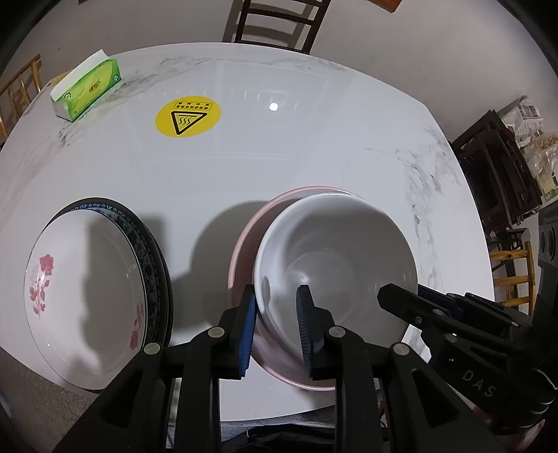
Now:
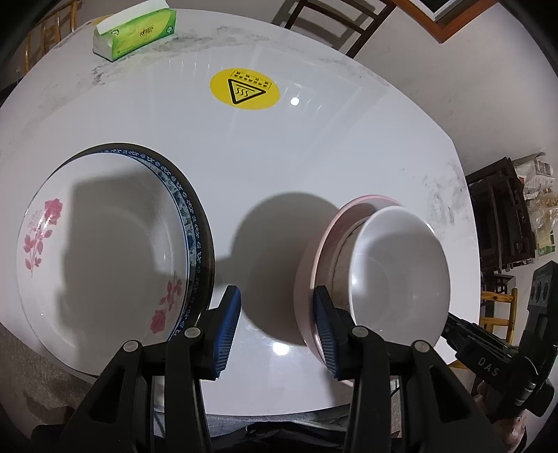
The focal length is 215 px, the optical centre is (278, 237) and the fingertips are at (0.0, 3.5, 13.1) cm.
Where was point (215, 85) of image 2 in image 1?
[159, 122]
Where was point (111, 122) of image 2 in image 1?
[79, 179]
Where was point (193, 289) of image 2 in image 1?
[157, 309]
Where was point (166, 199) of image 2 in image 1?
[124, 239]
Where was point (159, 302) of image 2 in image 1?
[134, 323]
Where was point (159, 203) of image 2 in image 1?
[121, 243]
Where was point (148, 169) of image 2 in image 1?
[106, 218]
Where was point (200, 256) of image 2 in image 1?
[158, 280]
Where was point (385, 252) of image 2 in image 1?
[332, 243]
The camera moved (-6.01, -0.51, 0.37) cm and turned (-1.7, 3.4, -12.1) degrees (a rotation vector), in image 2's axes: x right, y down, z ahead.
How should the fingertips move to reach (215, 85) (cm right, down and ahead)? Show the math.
In image 1: (159, 122)
Lens distortion: too large to triangulate
Depth by eye ≈ 22.2 cm
Right of the camera ≈ -8.3 cm
Down from the camera ≈ -19.9 cm
From the fingertips = (right, down, depth) - fingertips = (-8.3, -19.9, 22.2) - (0.0, 3.5, 13.1) = (-8.3, -23.4, 9.1) cm
Would closing now pinch that exact spot? no
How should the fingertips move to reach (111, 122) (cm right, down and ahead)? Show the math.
In image 1: (79, 179)
Lens distortion: too large to triangulate
Depth by eye ≈ 16.4 cm
Right of the camera ≈ -19.1 cm
Down from the camera ≈ -13.1 cm
From the fingertips = (right, down, depth) - fingertips = (-19.1, -13.1, 16.4) - (0.0, 3.5, 13.1) = (-19.1, -16.6, 3.3) cm
Would closing now pinch that exact spot? no
